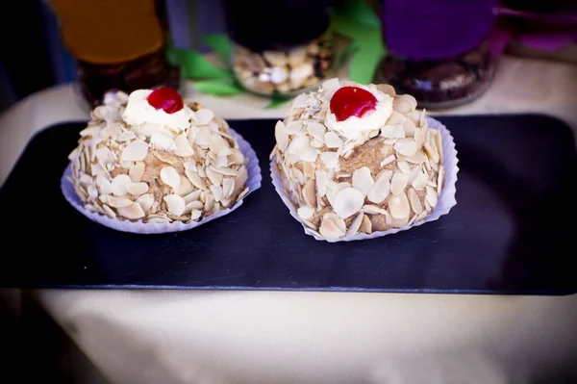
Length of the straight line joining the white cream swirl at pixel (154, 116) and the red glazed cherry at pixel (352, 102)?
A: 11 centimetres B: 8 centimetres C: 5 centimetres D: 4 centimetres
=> B
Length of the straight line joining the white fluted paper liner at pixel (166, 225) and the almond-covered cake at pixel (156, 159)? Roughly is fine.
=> 3 centimetres
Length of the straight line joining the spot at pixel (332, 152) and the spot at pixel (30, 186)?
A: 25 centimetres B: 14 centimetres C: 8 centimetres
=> B
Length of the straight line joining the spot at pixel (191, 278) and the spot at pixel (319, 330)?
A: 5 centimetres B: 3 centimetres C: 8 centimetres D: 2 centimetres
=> A
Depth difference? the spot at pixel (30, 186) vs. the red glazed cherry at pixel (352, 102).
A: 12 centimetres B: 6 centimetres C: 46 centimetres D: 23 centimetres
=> B
